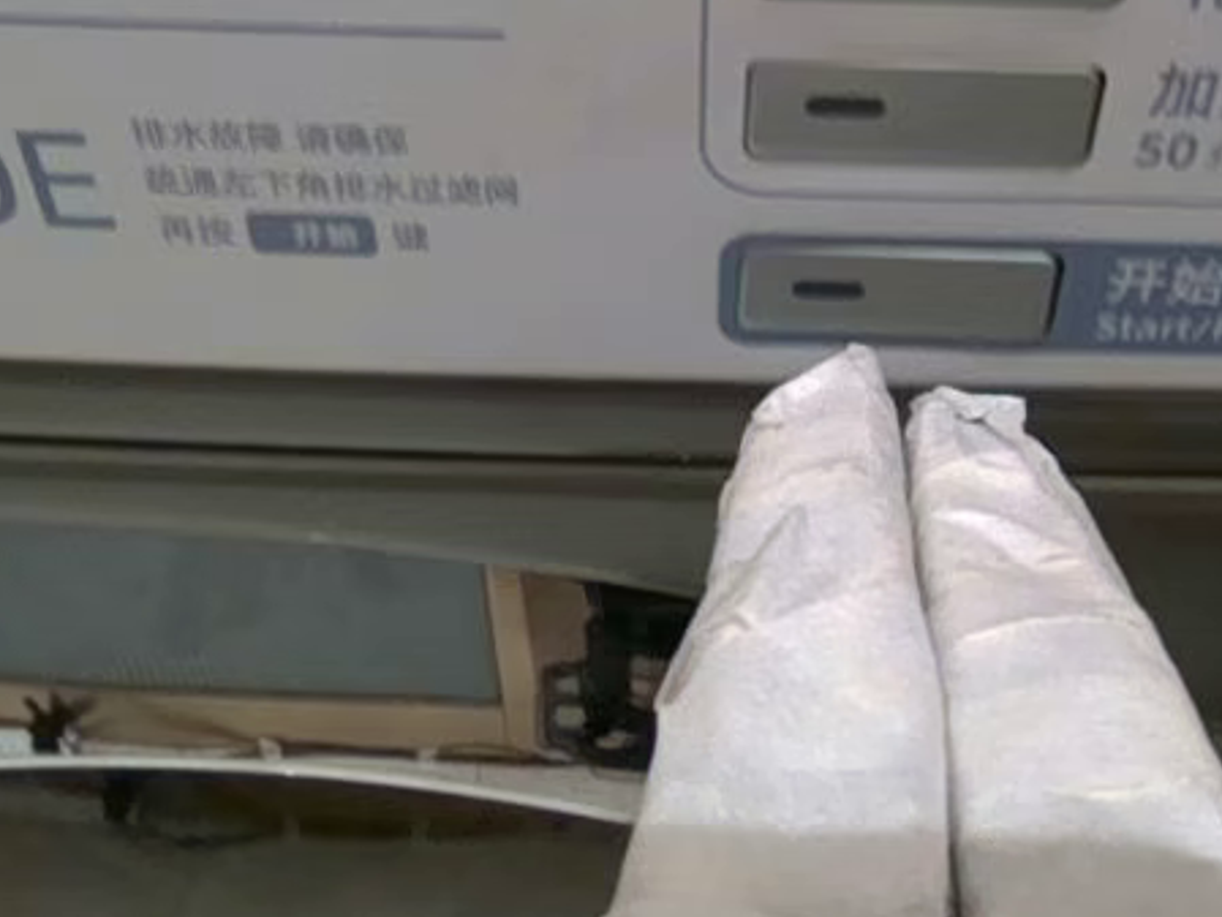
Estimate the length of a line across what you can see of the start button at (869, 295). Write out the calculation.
Actual size ≈ 3.0 cm
Opposite edges: (733, 293), (1051, 298)
Size in pixels = √((1051 - 733)² + (298 - 293)²) = 318 px
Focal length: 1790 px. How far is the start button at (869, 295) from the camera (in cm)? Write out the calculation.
Depth = focal length · actual size / size in pixels = 1790 · 3.0 / 318 = 16.9 cm
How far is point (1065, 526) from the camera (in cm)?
12.9
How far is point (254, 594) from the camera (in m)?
0.225
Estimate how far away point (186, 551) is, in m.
0.221
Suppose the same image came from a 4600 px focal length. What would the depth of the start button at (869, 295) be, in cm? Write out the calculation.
Depth = focal length · actual size / size in pixels = 4600 · 3.0 / 318 = 43.4 cm
